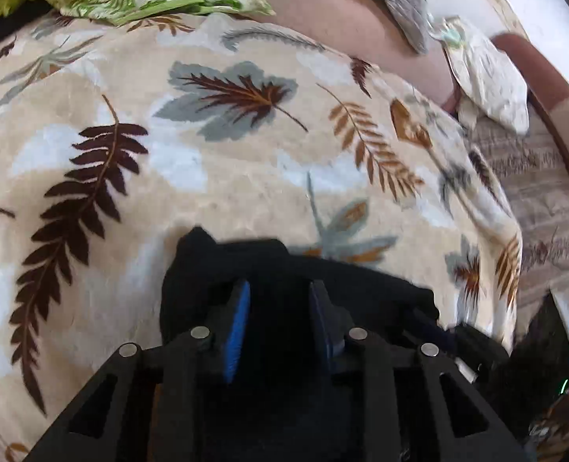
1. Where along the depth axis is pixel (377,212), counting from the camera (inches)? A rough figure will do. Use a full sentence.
The depth of pixel (377,212) is 9 in.
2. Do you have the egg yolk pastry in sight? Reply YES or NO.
NO
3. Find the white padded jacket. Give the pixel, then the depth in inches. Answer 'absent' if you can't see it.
absent
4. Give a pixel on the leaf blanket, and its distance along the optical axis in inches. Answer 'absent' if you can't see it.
(210,162), 7 in
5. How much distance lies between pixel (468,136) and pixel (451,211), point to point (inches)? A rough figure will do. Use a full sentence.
The distance from pixel (468,136) to pixel (451,211) is 17 in.
